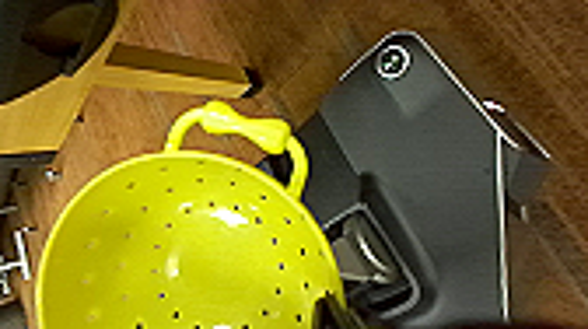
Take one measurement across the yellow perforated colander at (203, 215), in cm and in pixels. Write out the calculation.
Physical span ≈ 10.1 cm
Endpoints: (61, 215), (309, 215)
Span in pixels = 309 − 61 = 248 px
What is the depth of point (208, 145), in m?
1.300
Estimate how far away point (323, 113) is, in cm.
63.6
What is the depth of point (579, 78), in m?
0.599
